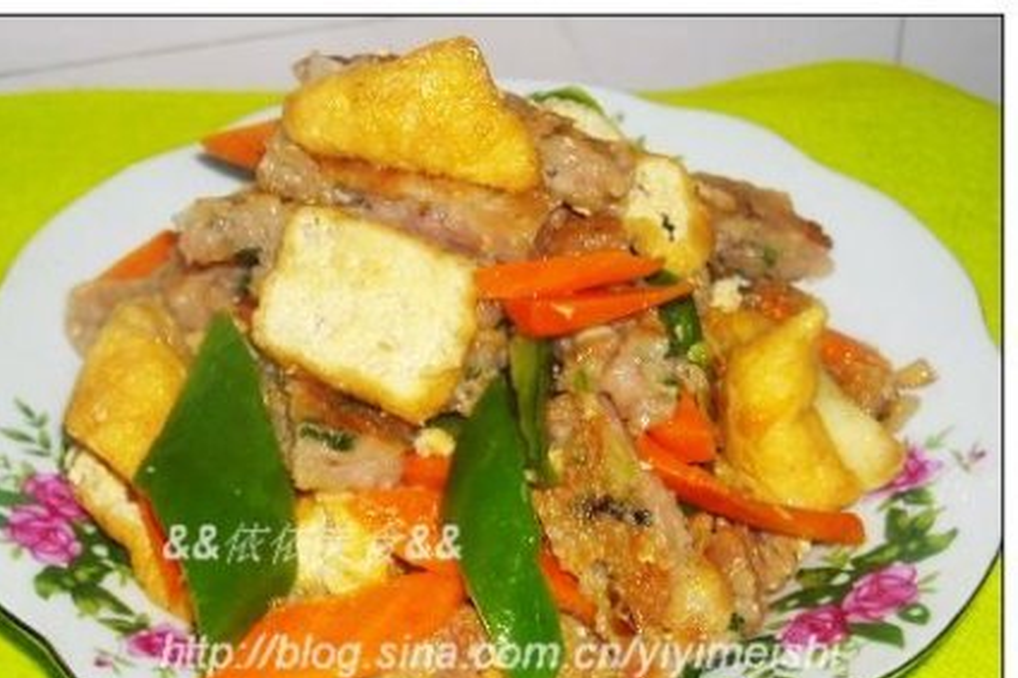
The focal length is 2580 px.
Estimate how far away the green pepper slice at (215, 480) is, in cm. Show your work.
Edges: (208, 324), (285, 595)
Actual size: about 5.5 cm
Apparent size = sqrt((285 - 208)^2 + (595 - 324)^2) = 282 px
Depth = focal length * actual size / apparent size = 2580 * 5.5 / 282 = 50.3 cm
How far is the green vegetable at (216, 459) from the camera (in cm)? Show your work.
Edges: (210, 322), (286, 595)
Actual size: about 5.6 cm
Apparent size = sqrt((286 - 210)^2 + (595 - 322)^2) = 283 px
Depth = focal length * actual size / apparent size = 2580 * 5.6 / 283 = 51.1 cm
